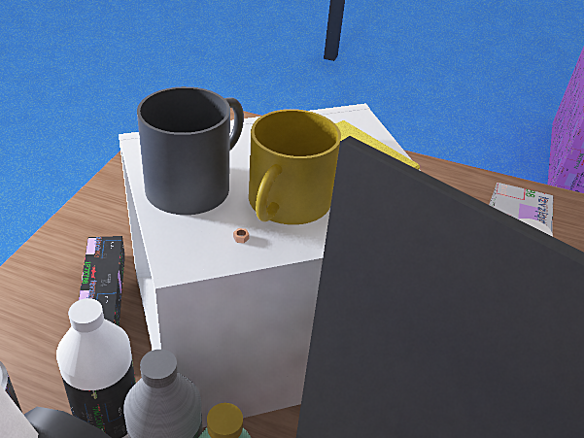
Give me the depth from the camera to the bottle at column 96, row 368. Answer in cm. I'd estimate 56.7 centimeters.
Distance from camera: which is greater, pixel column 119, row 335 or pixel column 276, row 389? Probably pixel column 276, row 389.
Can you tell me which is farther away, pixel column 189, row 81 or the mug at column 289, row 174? Pixel column 189, row 81, by depth.
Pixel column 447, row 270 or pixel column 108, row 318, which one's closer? Pretty sure it's pixel column 447, row 270.
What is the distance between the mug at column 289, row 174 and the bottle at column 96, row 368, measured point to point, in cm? Best guess: 25.3 centimeters.
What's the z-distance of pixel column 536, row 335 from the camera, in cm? Depth: 30.7 centimeters.
